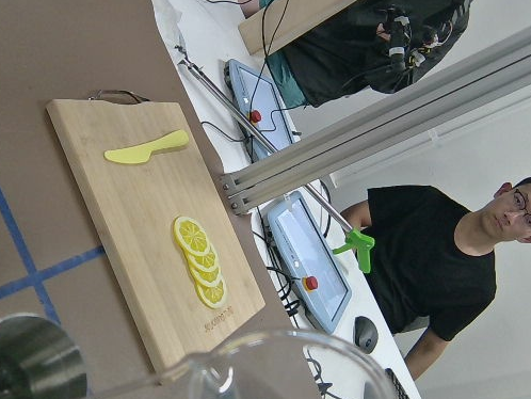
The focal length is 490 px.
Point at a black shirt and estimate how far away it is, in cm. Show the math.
Position in the image: (421, 275)
Opposite edges: (428, 187), (432, 329)
Apparent size = √((432 - 428)² + (329 - 187)²) = 142 px
Real size ≈ 49.2 cm
Depth = focal length · real size / apparent size = 490 · 49.2 / 142 = 169.8 cm
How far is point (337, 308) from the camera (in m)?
1.141
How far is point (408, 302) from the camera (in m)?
1.705
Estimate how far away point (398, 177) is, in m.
2.565
